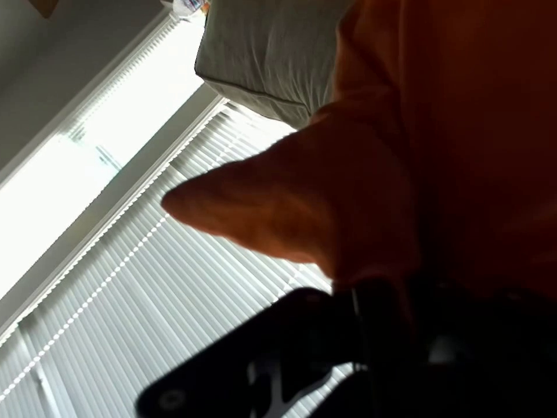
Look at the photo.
- At what distance from the camera does the surface at x=332, y=179 appear?
A. 0.143m
B. 0.069m
C. 0.294m
D. 0.034m
- A
- At what distance from the camera does the orange fabric @ x=487, y=144 appear?
A. 0.292m
B. 0.150m
- B
- At what distance from the camera does the surface at x=194, y=85 appear?
A. 2.744m
B. 4.509m
C. 1.016m
D. 1.669m
- D
- At what distance from the camera does the surface at x=190, y=236 appear?
A. 1.261m
B. 2.366m
- A
- At what distance from the camera does the surface at x=304, y=272 appear?
A. 1.013m
B. 0.475m
- A
- At what distance from the camera does the surface at x=462, y=21 appear?
A. 0.221m
B. 0.155m
C. 0.109m
D. 0.314m
- B
- Say which is nearer to the lens: the surface at x=20, y=180 or the surface at x=45, y=328.
A. the surface at x=20, y=180
B. the surface at x=45, y=328
- B
